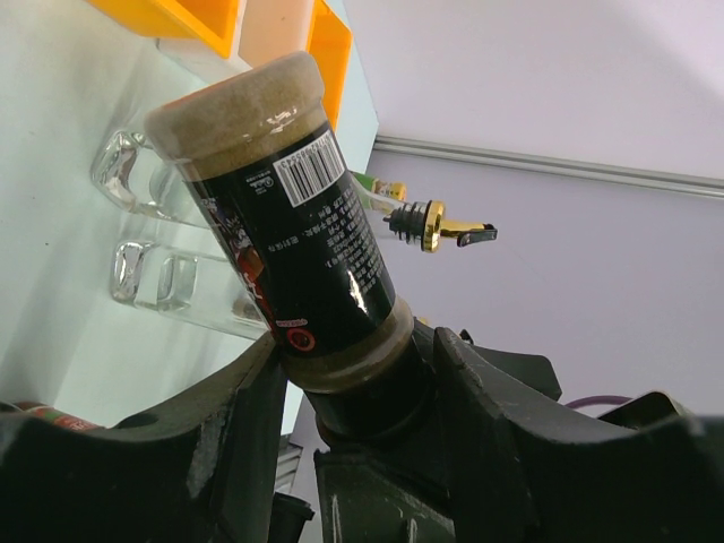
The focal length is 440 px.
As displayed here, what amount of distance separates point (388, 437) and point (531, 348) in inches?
34.42

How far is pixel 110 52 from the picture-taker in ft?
1.07

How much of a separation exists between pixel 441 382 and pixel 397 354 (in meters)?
0.02

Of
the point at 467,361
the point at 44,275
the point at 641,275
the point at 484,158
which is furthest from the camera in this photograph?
the point at 484,158

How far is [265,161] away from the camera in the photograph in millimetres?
93

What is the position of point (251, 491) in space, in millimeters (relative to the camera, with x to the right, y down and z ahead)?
(-23, 44, 88)

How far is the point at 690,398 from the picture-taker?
0.85 meters

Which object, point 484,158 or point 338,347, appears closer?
point 338,347

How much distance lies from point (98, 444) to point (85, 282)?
0.36 m

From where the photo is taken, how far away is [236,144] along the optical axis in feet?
0.30

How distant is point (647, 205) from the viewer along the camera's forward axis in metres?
0.94

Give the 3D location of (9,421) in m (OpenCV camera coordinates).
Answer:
(-0.028, 0.012, 0.035)

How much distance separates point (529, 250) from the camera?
96.8cm

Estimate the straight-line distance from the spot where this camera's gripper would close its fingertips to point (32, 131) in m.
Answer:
0.28

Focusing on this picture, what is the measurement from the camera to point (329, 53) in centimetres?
56.1

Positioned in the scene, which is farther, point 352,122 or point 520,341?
point 520,341

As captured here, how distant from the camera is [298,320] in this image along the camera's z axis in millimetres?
111

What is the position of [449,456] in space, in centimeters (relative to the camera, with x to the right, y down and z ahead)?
(2.0, 4.2, 10.3)

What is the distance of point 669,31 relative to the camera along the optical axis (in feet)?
1.99

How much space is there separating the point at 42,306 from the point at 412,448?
31.3cm

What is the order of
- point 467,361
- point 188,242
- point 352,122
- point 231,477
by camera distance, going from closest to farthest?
point 231,477 → point 467,361 → point 188,242 → point 352,122

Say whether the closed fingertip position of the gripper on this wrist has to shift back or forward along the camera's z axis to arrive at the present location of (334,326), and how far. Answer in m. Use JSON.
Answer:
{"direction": "back", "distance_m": 0.037}

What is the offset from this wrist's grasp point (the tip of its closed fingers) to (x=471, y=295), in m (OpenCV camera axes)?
(0.233, 0.028, 0.820)

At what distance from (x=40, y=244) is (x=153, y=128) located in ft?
0.93

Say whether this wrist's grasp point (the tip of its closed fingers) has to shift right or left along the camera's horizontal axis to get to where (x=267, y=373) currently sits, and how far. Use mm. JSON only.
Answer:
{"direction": "left", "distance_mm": 21}

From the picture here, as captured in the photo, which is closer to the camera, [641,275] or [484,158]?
[641,275]

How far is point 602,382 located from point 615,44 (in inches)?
24.26
